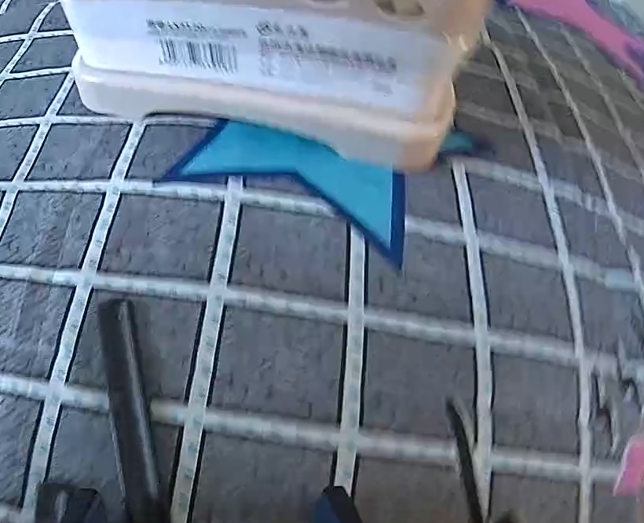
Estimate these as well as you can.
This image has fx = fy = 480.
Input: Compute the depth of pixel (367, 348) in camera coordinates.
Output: Depth: 14.3 cm.
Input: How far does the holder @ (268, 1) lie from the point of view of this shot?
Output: 13.6 cm from the camera.
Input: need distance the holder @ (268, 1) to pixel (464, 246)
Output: My estimate is 10.4 cm.
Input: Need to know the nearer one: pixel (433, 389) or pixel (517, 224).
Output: The nearer one is pixel (433, 389).
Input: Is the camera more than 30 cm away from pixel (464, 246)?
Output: No
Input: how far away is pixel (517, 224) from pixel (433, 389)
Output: Straight line: 8.2 cm.
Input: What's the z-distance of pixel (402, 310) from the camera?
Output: Estimated at 15.2 cm.
